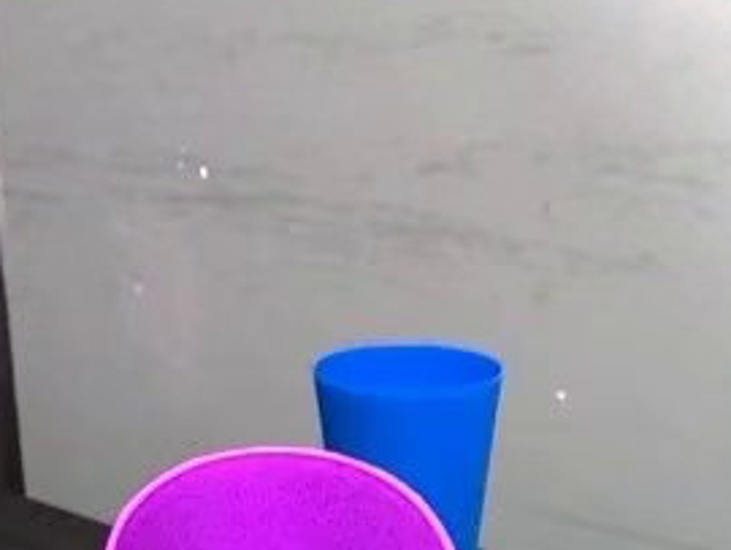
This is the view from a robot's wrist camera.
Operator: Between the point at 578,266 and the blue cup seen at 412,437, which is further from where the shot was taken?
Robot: The point at 578,266
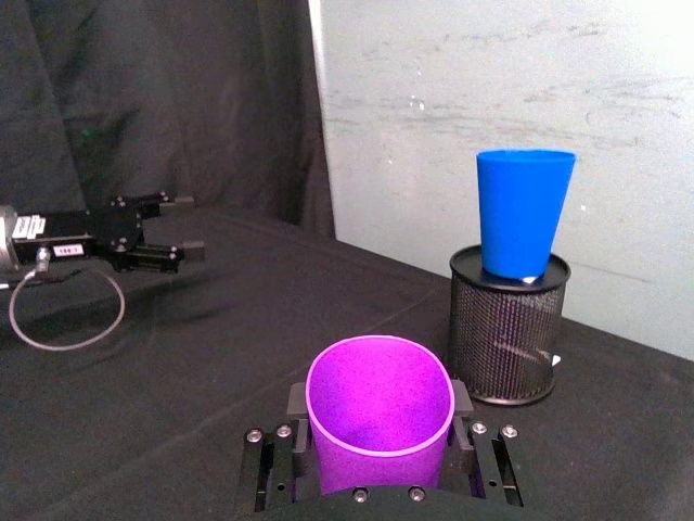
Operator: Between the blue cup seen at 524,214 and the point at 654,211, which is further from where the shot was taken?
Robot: The point at 654,211
